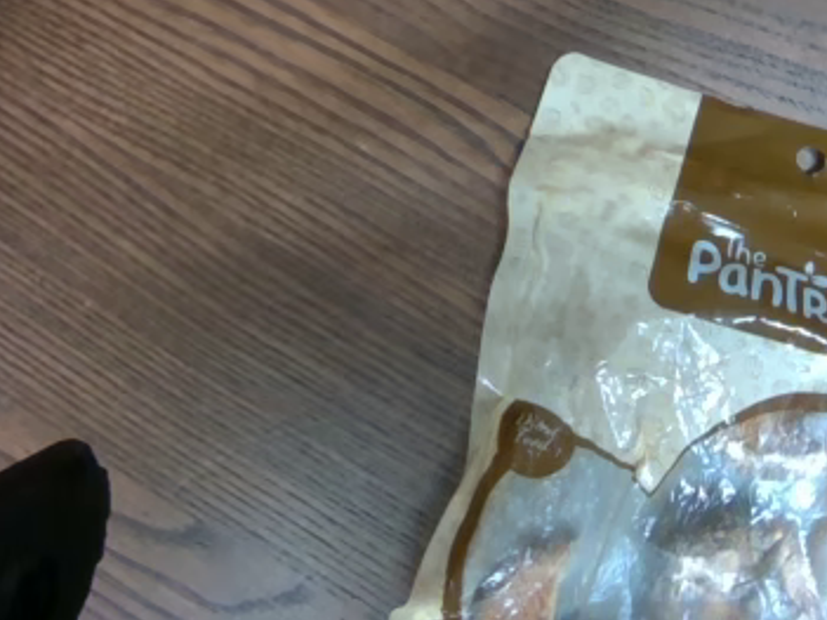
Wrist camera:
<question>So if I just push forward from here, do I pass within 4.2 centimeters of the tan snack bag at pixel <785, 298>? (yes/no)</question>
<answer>no</answer>
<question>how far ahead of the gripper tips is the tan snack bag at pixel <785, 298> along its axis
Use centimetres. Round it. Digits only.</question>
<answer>10</answer>
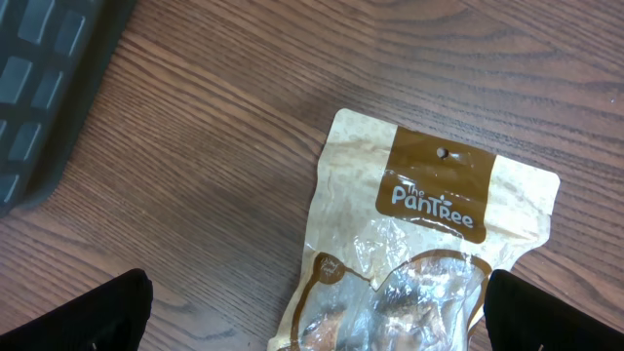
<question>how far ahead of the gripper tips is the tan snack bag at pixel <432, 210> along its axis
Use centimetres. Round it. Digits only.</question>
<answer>10</answer>
